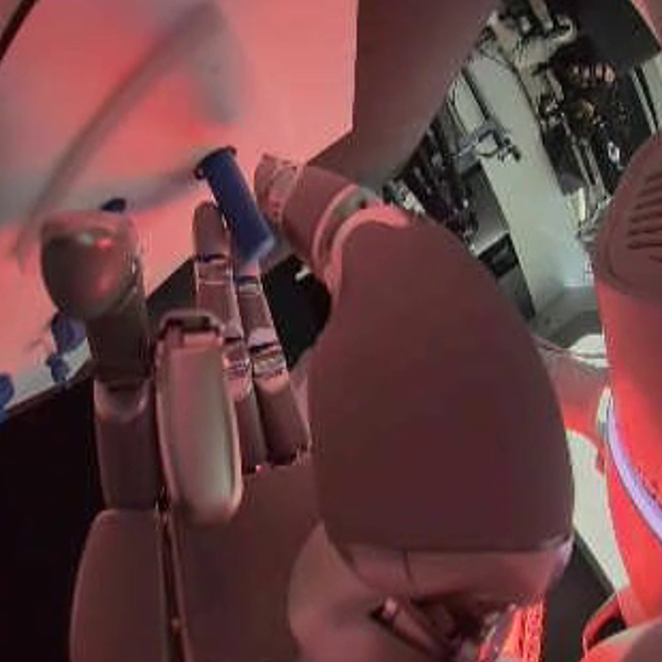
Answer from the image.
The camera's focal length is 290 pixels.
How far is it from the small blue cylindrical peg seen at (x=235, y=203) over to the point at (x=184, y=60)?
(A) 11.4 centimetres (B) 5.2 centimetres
(B) 5.2 centimetres
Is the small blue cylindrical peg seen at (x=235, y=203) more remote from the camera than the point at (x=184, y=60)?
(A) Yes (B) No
(A) Yes
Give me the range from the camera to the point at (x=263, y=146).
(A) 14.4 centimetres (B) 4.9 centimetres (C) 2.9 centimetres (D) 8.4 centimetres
(A) 14.4 centimetres
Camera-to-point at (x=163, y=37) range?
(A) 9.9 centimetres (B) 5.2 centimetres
(B) 5.2 centimetres
